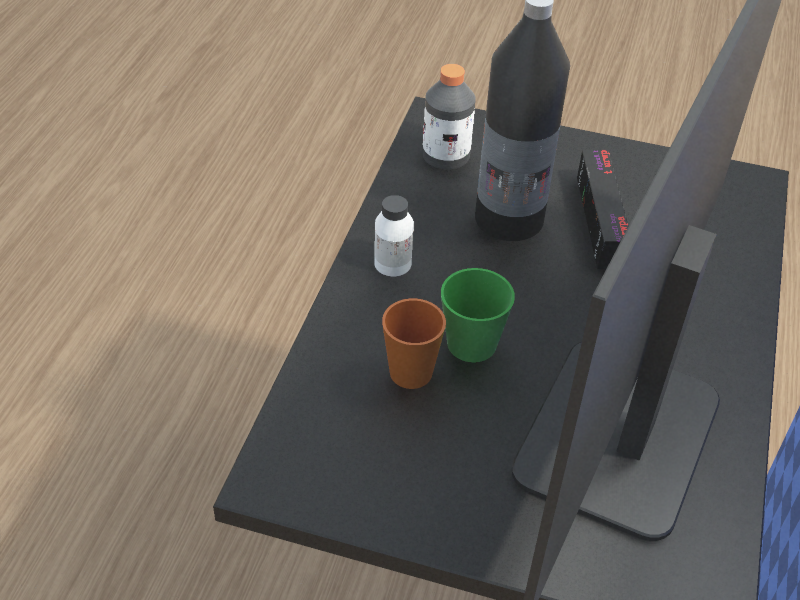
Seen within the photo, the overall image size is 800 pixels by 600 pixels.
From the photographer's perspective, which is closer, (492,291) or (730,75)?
(730,75)

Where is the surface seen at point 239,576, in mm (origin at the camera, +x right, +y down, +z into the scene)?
(-301, 519, 2040)

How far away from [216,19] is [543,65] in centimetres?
238.6

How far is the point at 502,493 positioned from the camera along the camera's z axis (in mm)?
1093

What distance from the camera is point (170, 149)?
9.573ft

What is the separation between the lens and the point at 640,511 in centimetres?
107.1

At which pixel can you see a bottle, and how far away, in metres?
[393, 237], 1.258 metres

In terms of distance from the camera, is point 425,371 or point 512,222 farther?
point 512,222

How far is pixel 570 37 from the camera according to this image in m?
3.361

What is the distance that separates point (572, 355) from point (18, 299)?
5.555 ft

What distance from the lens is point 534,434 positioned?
3.717ft

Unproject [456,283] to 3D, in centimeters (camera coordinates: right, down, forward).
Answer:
(6.2, -1.8, 120.2)

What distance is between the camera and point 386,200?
49.35 inches

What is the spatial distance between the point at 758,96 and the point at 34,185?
6.706 feet

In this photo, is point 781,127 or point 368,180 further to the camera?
point 781,127

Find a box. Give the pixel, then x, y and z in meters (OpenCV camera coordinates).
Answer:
(601, 205), at (0.247, -0.116, 1.333)

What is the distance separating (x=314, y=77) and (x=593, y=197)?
196.1 cm

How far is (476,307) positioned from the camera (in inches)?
48.45

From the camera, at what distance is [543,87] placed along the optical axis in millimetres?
1190
